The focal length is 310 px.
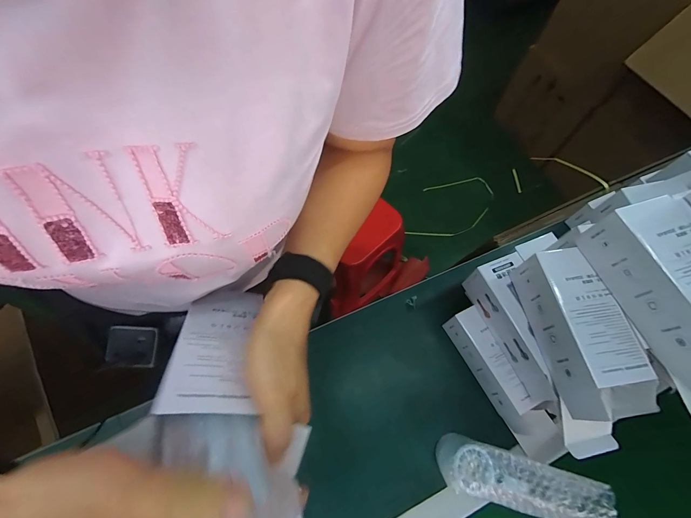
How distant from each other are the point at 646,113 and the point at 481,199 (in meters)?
0.671

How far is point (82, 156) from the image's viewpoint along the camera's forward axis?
0.145m

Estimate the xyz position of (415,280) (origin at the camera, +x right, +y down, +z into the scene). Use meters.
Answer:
(0.293, 0.092, 1.291)

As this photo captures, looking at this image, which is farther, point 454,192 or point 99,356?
point 454,192

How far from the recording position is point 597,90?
48.29 inches

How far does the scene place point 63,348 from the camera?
0.575m

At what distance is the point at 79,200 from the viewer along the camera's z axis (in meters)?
0.153

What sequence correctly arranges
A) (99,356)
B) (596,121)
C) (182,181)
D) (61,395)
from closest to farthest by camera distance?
(182,181), (61,395), (99,356), (596,121)

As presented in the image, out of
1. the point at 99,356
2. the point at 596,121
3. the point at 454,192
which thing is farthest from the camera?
the point at 454,192

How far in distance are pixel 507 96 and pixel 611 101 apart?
0.611 metres

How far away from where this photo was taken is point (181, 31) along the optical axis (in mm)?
128

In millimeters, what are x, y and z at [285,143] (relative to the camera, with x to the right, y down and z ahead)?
(-34, -65, 172)

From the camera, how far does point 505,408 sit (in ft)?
1.517

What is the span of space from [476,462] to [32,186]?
0.511m

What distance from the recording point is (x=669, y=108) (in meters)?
1.057

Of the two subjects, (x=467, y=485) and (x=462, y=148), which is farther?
(x=462, y=148)

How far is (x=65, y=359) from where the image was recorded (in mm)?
567

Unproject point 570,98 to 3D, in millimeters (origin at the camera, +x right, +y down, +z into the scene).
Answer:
(992, -709, 1358)

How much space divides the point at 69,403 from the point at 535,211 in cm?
170.0

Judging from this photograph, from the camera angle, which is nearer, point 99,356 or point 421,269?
point 99,356

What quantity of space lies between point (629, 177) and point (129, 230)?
0.833m

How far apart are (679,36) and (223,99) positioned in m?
1.476

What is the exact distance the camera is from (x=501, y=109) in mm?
1750
